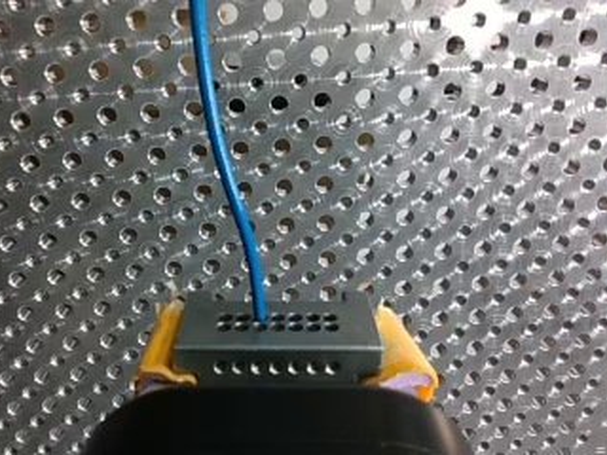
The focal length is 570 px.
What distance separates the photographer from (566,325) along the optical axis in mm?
325

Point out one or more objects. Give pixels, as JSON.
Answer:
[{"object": "connector", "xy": [277, 336]}]

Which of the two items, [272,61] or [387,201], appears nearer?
[272,61]

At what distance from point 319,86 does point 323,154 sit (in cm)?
3.2

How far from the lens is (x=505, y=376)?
13.18 inches

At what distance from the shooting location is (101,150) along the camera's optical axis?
268 mm

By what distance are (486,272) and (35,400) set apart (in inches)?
10.21

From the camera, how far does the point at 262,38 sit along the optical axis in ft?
0.841

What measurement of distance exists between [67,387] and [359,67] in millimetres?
234

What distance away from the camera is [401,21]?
10.20 inches

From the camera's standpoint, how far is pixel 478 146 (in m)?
0.282

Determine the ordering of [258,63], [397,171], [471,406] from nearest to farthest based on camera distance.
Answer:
1. [258,63]
2. [397,171]
3. [471,406]

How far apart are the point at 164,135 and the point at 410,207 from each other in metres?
0.126

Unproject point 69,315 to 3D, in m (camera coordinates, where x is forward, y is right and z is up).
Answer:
(0.297, -0.125, -0.047)

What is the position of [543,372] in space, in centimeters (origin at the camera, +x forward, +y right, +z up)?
(33.5, 13.7, -8.3)

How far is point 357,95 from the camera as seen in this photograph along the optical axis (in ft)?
0.892

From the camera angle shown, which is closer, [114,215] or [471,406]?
[114,215]

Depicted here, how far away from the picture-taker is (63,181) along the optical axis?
274 mm
